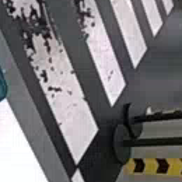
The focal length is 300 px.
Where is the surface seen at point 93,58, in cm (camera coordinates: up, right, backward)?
(26.6, 0.8, -246.4)

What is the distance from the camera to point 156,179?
2.621 m

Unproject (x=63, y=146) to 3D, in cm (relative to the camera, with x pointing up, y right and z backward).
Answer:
(-34.7, -18.0, -194.6)

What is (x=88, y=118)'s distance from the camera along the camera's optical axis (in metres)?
2.271

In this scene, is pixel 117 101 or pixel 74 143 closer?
pixel 74 143

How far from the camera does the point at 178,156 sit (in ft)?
8.490

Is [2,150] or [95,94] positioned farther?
[95,94]

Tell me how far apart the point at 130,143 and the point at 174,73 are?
219.7cm

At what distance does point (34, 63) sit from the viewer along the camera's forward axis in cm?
179.6

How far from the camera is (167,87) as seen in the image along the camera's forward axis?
4117 millimetres

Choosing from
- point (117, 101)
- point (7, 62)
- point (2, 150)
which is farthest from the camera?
point (117, 101)

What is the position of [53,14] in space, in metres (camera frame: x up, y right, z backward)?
(0.526, -0.258, -2.051)

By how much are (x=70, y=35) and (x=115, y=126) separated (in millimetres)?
889

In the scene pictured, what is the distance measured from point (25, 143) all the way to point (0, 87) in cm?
26.8

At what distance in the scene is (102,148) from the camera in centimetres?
238.8

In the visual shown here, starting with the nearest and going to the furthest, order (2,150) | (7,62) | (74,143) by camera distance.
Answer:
(2,150) < (7,62) < (74,143)

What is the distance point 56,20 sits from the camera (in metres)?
2.074

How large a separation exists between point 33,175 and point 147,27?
3.445m

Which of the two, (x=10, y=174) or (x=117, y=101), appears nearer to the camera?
(x=10, y=174)

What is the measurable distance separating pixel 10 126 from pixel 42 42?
4.691 ft

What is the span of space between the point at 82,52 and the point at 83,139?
64.4 cm

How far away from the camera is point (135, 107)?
3.058 meters

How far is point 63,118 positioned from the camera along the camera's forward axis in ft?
6.521
